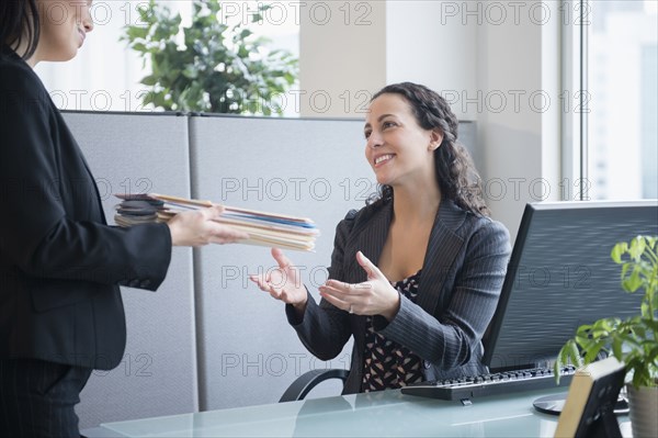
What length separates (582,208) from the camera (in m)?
1.66

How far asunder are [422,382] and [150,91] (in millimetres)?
3183

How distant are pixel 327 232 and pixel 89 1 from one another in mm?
1471

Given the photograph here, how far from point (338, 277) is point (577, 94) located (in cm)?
130

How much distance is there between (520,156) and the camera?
3.33 metres

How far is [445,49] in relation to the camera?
11.4 ft

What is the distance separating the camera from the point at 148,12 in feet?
16.2

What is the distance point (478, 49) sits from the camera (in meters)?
3.54

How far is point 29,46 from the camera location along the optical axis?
5.32 ft

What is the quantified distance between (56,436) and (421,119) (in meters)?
1.41

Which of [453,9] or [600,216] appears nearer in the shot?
[600,216]

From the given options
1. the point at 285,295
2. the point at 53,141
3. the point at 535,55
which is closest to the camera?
the point at 53,141

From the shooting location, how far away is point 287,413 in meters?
1.81

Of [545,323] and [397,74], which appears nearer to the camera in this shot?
[545,323]

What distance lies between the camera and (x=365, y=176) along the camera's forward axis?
10.2 feet

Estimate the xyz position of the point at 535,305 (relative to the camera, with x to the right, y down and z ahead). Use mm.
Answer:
(394, 165, 1738)

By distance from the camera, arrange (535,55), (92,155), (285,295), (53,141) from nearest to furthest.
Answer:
(53,141), (285,295), (92,155), (535,55)

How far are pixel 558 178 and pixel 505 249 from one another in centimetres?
105

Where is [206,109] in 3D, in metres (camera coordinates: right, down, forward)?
(-0.63, -0.57, 4.70)

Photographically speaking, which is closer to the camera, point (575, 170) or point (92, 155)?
point (92, 155)

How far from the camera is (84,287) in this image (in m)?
1.54

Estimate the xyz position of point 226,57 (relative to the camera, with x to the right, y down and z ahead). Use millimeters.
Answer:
(-538, -846, 4781)

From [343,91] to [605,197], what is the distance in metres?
1.07
